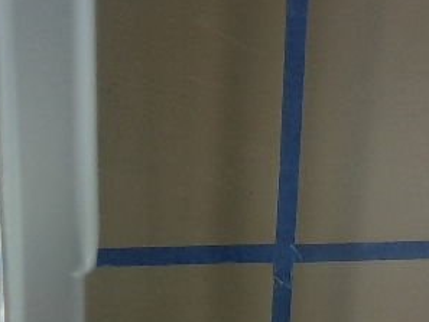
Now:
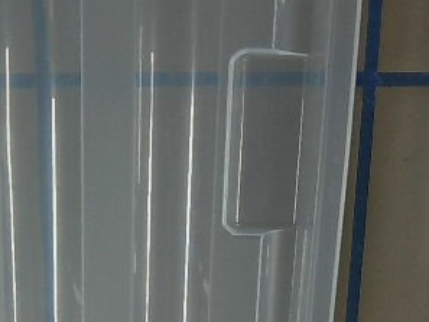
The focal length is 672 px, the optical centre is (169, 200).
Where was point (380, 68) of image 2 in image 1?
[298, 239]
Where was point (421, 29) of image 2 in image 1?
[357, 185]
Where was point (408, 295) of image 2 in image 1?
out of view
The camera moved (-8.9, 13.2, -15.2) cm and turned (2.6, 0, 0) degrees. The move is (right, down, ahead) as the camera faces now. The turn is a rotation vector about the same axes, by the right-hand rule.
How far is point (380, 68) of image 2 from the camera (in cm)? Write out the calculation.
Match in image 1: (298, 239)
Lens distortion: small
With the camera's turn undone = (298, 239) rotated by (-2.6, 0, 0) degrees = (298, 270)
Disparity in y = 270 − 68 = 202 px
Pixels from centre = 270 − 200 = 70 px
Depth = (focal length × move down − pixels from centre × move ahead) ÷ disparity = (672 × 13.2 − 70 × (-15.2)) ÷ 202 = (8870.4 − (-1064)) ÷ 202 = 9934.4 ÷ 202 = 49.2 cm
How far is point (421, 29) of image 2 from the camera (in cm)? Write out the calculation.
Match in image 1: (357, 185)
Lens distortion: small
With the camera's turn undone = (357, 185) rotated by (-2.6, 0, 0) degrees = (357, 215)
Disparity in y = 215 − 29 = 186 px
Pixels from centre = 215 − 200 = 15 px
Depth = (focal length × move down − pixels from centre × move ahead) ÷ disparity = (672 × 13.2 − 15 × (-15.2)) ÷ 186 = (8870.4 − (-228)) ÷ 186 = 9098.4 ÷ 186 = 48.9 cm
